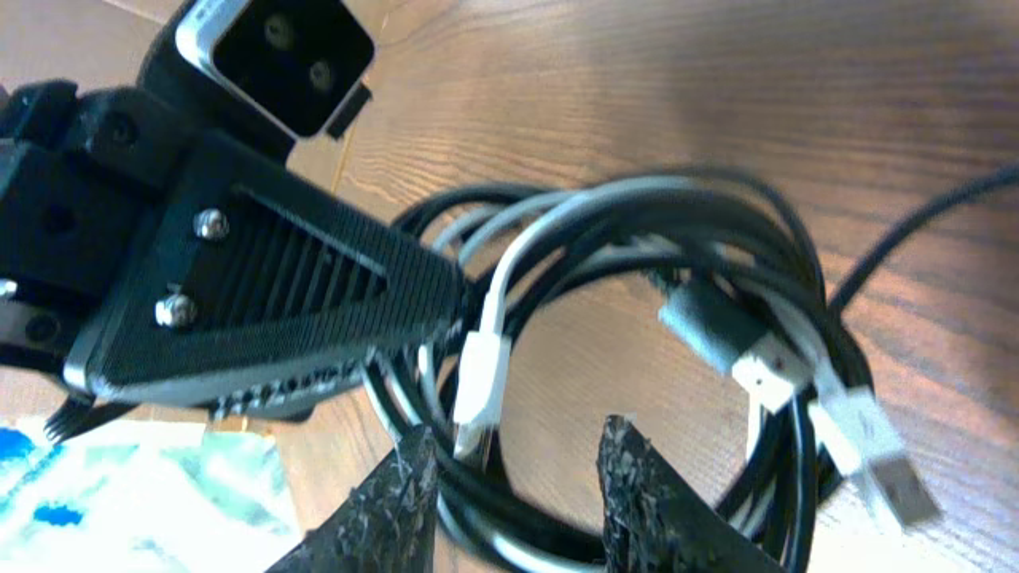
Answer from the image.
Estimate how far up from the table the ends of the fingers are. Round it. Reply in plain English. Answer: The drop is 16 centimeters.
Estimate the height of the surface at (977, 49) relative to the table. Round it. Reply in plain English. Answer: Its height is 0 centimeters.
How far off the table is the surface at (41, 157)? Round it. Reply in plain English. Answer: Its height is 24 centimeters.
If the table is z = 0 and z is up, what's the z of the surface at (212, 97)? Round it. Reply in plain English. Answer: It's 22 centimeters up.
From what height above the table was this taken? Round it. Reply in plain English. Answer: The camera is at 22 centimeters.
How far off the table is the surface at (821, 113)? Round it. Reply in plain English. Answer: Its height is 0 centimeters.
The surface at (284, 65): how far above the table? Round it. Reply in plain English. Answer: Its height is 20 centimeters.
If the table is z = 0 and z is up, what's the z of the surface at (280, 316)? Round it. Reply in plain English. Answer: It's 20 centimeters up.
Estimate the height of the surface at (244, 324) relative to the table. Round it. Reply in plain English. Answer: It's 20 centimeters up.
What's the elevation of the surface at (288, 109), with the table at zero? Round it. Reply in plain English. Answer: It's 20 centimeters up.
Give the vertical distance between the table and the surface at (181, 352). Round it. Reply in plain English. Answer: Its height is 21 centimeters.
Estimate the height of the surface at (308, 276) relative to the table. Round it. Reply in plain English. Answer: Its height is 19 centimeters.
